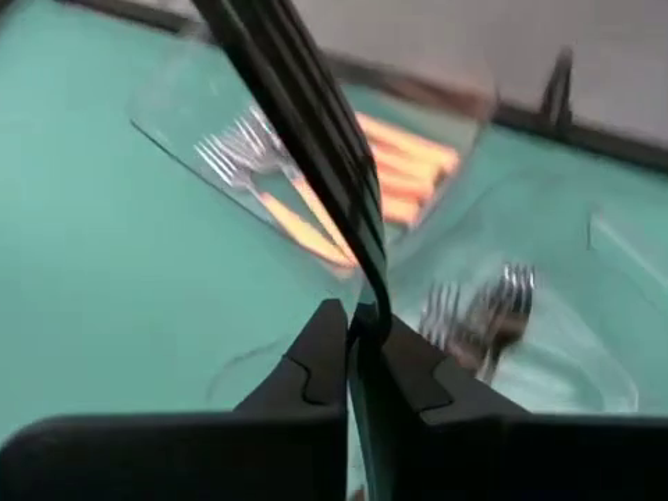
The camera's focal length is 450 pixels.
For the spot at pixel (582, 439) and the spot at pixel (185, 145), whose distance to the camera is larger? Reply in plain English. The spot at pixel (185, 145), it's more distant.
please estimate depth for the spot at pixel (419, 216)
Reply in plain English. About 0.384 m.
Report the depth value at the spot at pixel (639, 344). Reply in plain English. About 0.320 m from the camera.
